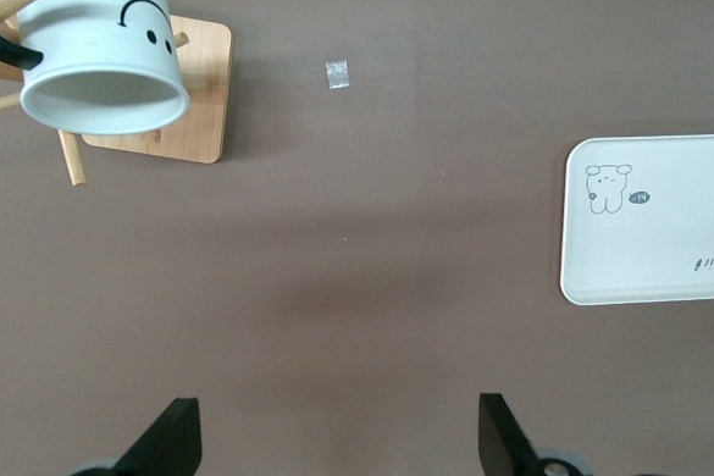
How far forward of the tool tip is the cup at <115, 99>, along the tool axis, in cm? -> About 17.8cm.
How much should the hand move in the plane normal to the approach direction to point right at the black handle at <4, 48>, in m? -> 0.184m left, 0.149m up.
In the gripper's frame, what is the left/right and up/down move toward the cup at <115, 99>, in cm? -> 17.1cm left, 13.7cm up.
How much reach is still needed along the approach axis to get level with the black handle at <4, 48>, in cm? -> About 9.6cm.
